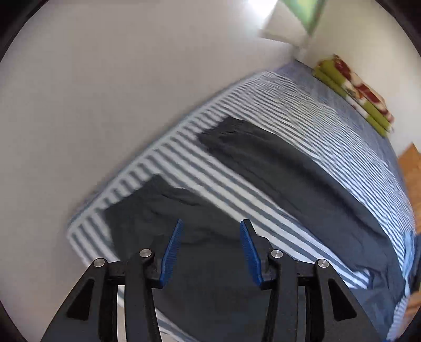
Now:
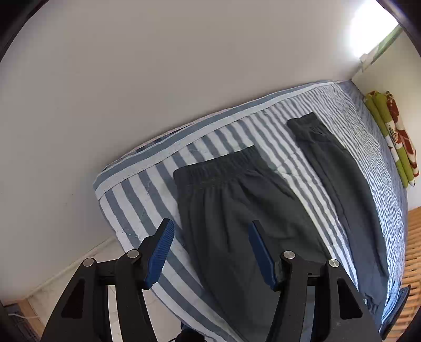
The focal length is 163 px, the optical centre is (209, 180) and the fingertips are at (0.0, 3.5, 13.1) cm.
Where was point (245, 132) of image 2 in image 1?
[153, 164]
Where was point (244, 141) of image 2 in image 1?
[153, 171]
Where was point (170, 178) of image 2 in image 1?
[104, 217]
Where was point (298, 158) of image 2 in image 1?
[211, 166]
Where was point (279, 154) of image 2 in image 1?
[188, 170]
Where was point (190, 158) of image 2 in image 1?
[114, 199]
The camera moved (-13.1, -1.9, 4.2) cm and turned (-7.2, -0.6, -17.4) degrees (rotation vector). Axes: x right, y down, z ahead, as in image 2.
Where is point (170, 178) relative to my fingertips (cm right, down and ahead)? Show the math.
In image 1: (104, 217)
Lens distortion: too large to triangulate
Estimated depth ≈ 18.3 cm
Right of the camera = (x − centre x) × depth ÷ focal length = (170 − 209) × 18.3 ÷ 163 = -4.4 cm
Down from the camera = (y − centre y) × depth ÷ focal length = (178 − 180) × 18.3 ÷ 163 = -0.2 cm
Offset = (right, down, depth) − fingertips = (-4.4, -0.2, 18.3) − (0.0, 3.5, 13.1) = (-4.4, -3.7, 5.2) cm
Between the fingers? no
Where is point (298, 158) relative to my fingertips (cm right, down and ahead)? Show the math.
In image 1: (211, 166)
Lens distortion: too large to triangulate
Estimated depth ≈ 22.4 cm
Right of the camera ≈ 13.9 cm
Down from the camera ≈ -3.4 cm
Offset = (right, down, depth) − fingertips = (13.9, -3.4, 22.4) − (0.0, 3.5, 13.1) = (13.9, -6.9, 9.3) cm
Between the fingers? no
